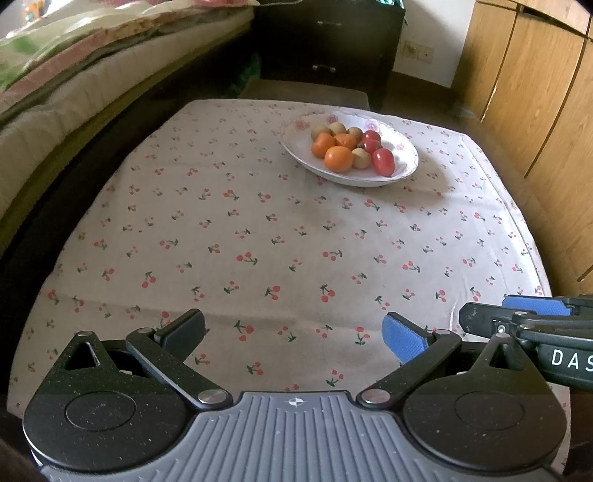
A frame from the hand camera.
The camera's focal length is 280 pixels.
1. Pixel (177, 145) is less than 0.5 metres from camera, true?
yes
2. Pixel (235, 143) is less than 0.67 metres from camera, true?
yes
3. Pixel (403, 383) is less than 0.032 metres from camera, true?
no
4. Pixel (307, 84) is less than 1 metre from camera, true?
yes
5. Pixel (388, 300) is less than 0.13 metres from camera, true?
no
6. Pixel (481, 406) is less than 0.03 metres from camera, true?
no
